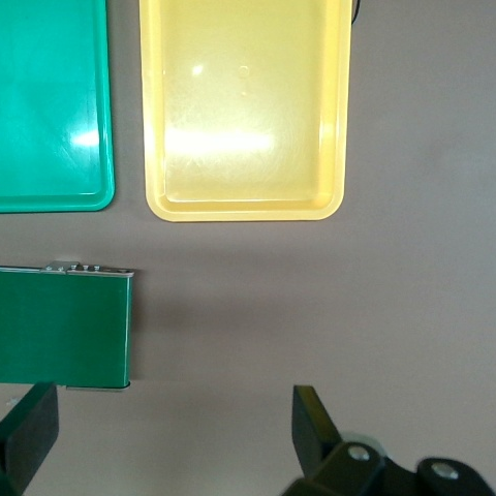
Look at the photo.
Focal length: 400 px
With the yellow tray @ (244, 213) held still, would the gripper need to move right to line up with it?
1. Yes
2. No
1
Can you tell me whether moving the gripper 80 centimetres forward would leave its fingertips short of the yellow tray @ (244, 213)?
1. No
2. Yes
1
